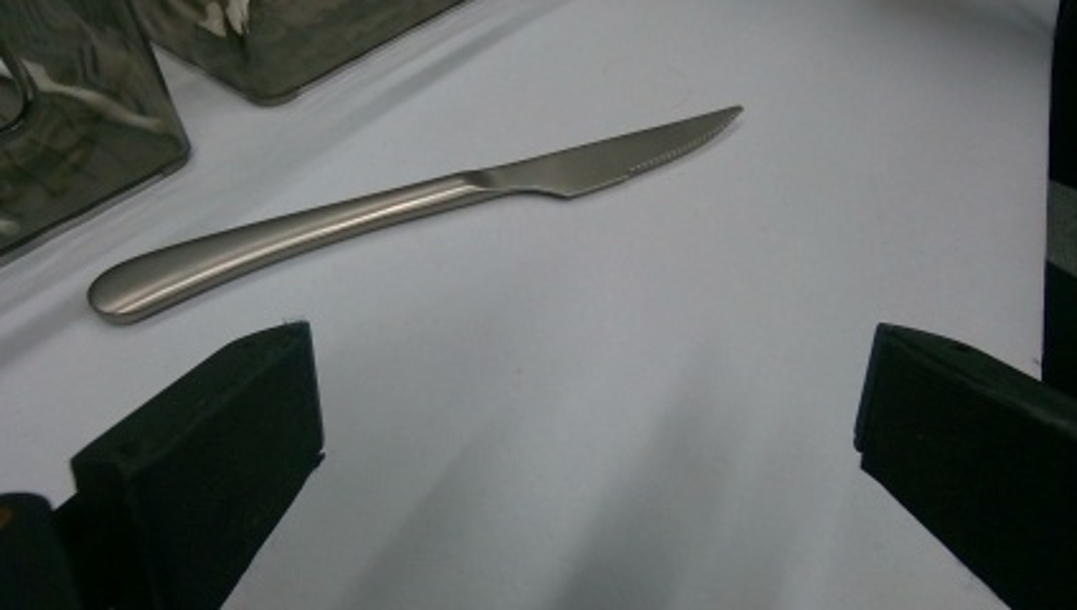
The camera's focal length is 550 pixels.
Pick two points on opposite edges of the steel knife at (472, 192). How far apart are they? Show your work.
Real span ≈ 22.9 cm
Edge pixels: (91, 301), (736, 118)
Span in the image = sqrt((736 - 91)^2 + (301 - 118)^2) = 670 px
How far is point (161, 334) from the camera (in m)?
0.141
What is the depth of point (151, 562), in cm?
5.4
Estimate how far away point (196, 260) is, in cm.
15.2
